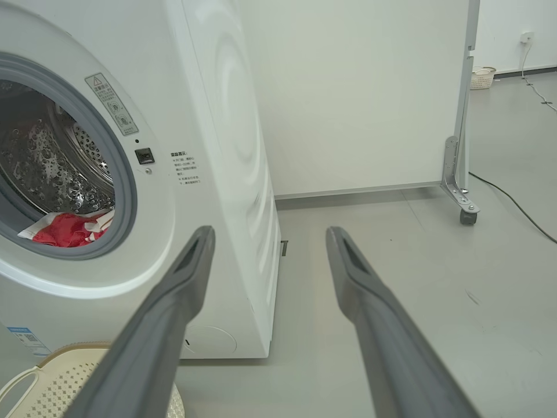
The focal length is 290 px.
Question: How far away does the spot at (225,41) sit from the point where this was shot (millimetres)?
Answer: It's roughly 508 millimetres from the lens.

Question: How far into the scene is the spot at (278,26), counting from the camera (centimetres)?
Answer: 78.1 centimetres from the camera.

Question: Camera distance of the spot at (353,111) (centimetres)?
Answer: Approximately 88.6 centimetres.

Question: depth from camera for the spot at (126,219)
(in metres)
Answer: The spot at (126,219) sits about 0.425 metres away.

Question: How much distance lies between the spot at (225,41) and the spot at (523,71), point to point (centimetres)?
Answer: I get 294.4 centimetres.

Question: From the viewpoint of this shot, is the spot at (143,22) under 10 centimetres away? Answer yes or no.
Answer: no

